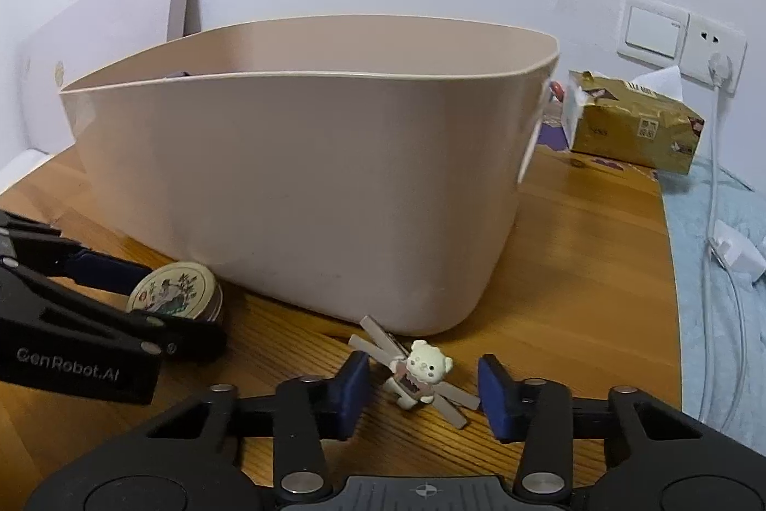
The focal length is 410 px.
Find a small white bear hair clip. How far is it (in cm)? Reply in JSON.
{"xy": [418, 369], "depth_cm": 15.0}
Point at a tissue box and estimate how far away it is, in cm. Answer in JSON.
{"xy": [612, 118], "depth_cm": 32.9}
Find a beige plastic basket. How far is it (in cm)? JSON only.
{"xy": [339, 165], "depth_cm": 11.9}
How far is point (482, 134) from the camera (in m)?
0.114
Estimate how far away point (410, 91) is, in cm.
10.0
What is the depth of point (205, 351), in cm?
15.7
